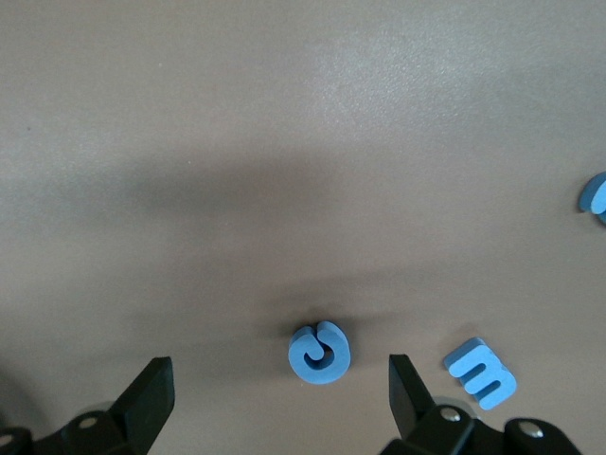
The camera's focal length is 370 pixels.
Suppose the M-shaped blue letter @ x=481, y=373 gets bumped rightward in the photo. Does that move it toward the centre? no
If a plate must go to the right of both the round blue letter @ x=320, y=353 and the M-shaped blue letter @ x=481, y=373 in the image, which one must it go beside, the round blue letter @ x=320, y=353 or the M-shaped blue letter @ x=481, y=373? the M-shaped blue letter
